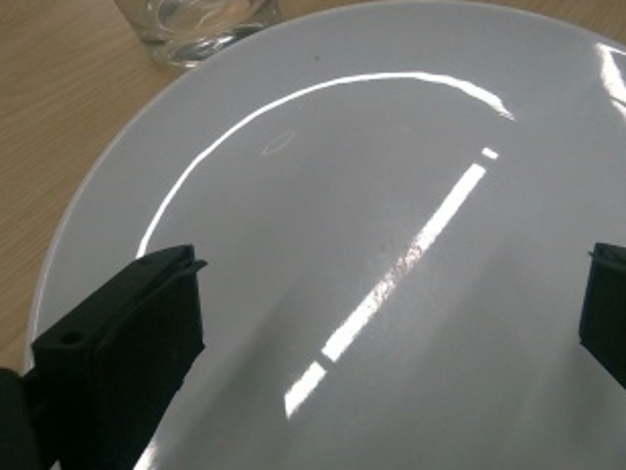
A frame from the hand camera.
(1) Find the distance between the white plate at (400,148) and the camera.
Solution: 151 mm
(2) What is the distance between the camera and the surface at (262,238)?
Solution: 141 mm
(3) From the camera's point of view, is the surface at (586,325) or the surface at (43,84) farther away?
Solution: the surface at (43,84)
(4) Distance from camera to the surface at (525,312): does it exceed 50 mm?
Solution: yes
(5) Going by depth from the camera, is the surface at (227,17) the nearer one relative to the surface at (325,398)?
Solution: no
